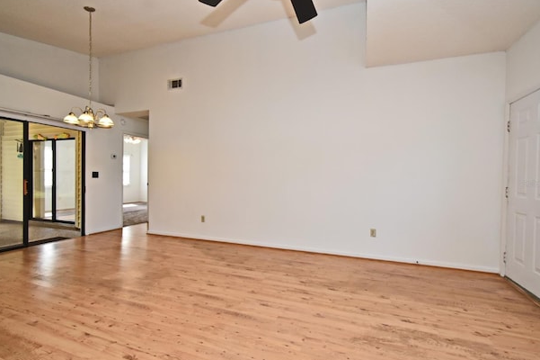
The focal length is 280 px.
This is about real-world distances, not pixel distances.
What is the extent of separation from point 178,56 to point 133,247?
153 inches

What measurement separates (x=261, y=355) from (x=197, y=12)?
5006 mm

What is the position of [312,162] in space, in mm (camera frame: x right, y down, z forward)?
(705, -291, 4643)

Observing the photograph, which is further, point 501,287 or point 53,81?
point 53,81

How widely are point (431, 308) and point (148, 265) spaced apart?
351cm

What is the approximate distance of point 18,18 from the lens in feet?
15.6

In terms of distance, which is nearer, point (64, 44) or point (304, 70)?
point (304, 70)

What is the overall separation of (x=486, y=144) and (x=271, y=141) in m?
3.12

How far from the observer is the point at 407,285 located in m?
3.29

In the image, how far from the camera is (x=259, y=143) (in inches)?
197

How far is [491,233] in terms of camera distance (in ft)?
12.4

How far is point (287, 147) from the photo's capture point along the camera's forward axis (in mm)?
4811

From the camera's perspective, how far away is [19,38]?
17.7 feet

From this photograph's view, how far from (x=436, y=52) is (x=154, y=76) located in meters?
5.22

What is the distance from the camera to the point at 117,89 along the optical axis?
6.30 m

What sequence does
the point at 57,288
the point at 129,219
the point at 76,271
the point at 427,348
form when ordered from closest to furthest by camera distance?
the point at 427,348 → the point at 57,288 → the point at 76,271 → the point at 129,219

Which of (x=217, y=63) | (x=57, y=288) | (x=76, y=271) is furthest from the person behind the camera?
(x=217, y=63)

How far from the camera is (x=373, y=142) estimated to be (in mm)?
4291

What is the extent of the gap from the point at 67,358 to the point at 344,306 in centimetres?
229

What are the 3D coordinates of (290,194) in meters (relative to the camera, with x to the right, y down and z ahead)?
(0.36, 0.26, 4.79)

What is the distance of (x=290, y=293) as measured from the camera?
3.01m

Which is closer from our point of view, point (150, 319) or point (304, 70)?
point (150, 319)

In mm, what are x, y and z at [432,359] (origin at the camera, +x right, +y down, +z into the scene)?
(1137, 1254, 1932)
